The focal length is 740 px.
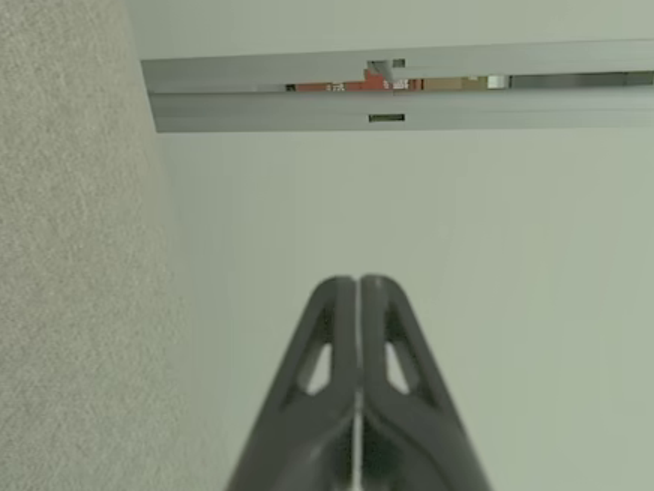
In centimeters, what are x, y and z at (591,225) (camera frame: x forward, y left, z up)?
(76.8, -28.3, 2.1)

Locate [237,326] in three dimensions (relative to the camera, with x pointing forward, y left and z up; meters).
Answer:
(0.862, 0.103, -0.096)

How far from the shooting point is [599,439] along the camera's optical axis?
93.4 cm

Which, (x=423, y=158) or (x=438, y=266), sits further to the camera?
(x=438, y=266)

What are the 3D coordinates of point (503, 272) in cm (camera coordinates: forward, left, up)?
(80.3, -19.7, -2.9)

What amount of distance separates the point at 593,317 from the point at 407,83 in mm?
357

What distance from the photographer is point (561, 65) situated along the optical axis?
2.229 ft

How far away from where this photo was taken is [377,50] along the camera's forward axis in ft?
2.213

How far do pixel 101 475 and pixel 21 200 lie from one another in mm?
128

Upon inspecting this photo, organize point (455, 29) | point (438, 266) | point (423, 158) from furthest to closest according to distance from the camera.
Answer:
point (438, 266) > point (423, 158) > point (455, 29)

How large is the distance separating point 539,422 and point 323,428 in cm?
91.3

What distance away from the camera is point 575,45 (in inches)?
26.27

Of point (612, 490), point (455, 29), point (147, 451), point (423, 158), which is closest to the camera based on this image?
point (147, 451)

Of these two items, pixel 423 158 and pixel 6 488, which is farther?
pixel 423 158

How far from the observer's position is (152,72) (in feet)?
2.311

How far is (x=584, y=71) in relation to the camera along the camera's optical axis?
0.685 metres

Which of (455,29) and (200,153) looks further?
(200,153)

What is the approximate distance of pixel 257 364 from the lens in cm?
88.9

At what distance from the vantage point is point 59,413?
0.280m

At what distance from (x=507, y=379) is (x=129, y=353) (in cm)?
63.3

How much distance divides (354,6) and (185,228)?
0.986 feet

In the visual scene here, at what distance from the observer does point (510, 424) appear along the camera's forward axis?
3.038 feet

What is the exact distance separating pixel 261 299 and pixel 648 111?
1.489 feet
